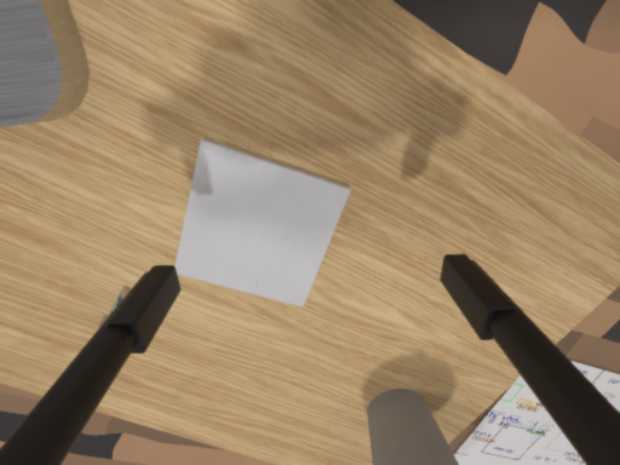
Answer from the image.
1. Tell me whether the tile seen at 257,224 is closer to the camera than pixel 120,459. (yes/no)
Yes
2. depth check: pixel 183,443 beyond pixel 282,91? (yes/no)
Yes
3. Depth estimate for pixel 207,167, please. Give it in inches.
Maybe 6.8 inches.
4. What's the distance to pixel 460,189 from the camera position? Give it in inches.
The depth is 7.4 inches.
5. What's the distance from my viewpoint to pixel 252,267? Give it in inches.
7.8 inches from the camera.
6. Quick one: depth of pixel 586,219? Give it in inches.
7.8 inches or so.
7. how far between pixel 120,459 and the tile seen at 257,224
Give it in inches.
Around 10.4 inches, point to point.
